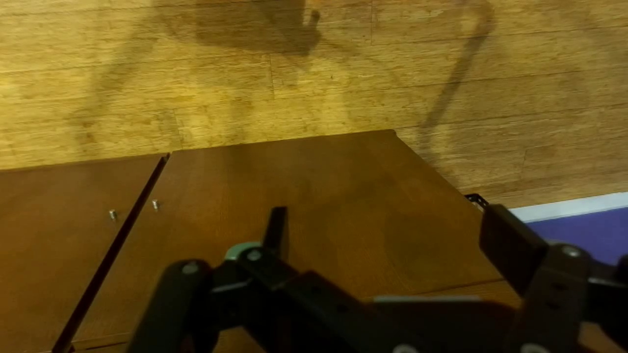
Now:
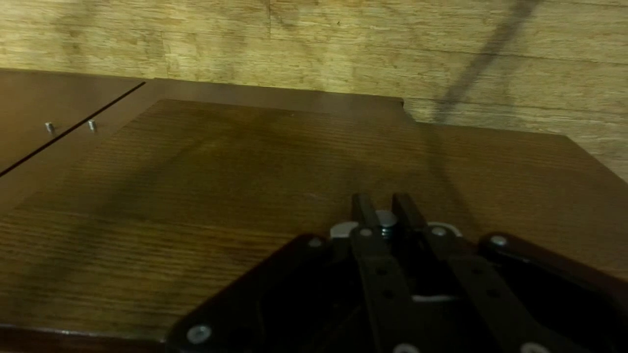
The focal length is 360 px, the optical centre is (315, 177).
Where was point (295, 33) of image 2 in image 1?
[295, 91]
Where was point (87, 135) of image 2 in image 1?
[154, 214]
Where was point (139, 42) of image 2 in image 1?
[153, 121]
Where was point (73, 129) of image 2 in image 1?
[139, 211]
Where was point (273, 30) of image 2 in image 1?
[276, 92]
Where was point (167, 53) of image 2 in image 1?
[180, 127]
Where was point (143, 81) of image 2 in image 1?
[162, 156]
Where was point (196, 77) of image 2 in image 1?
[209, 143]
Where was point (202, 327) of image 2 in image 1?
on the gripper
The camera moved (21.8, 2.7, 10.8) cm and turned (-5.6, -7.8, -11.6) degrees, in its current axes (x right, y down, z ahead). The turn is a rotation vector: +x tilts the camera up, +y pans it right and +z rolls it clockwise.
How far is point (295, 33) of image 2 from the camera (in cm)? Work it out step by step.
In image 1: (295, 91)
Lens distortion: small
With the camera's turn undone = (295, 91) rotated by (5.6, 7.8, 11.6) degrees = (366, 55)
Disparity in x = 366 - 295 = 71 px
Pixels from centre = 366 - 315 = 51 px
Depth = (focal length × move right - pixels from centre × move ahead) / disparity = (360 × 21.8 - 51 × 10.8) / 71 = (7848 - 550.8) / 71 = 7297.2 / 71 = 102.8 cm
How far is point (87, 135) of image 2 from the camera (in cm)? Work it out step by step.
In image 1: (154, 214)
Lens distortion: small
With the camera's turn undone = (154, 214) rotated by (5.6, 7.8, 11.6) degrees = (209, 151)
Disparity in x = 209 - 87 = 122 px
Pixels from centre = 209 - 315 = -106 px
Depth = (focal length × move right - pixels from centre × move ahead) / disparity = (360 × 21.8 - (-106) × 10.8) / 122 = (7848 - (-1144.8)) / 122 = 8992.8 / 122 = 73.7 cm
